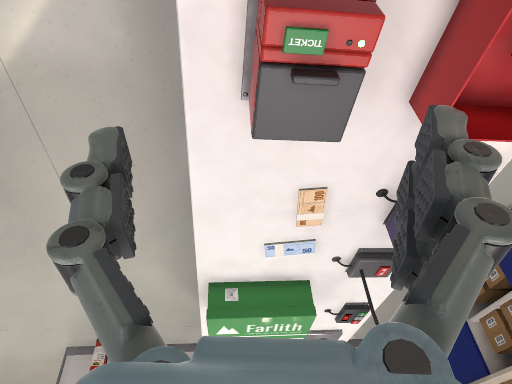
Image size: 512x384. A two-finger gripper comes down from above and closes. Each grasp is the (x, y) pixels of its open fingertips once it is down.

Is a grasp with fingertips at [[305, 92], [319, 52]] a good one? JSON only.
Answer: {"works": true}

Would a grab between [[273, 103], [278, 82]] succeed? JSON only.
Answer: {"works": false, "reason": "misses"}

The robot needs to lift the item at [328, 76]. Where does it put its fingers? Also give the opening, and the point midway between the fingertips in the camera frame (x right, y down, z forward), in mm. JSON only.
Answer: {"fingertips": [[284, 66], [342, 81]], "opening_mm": 81, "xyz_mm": [74, -149, 432]}

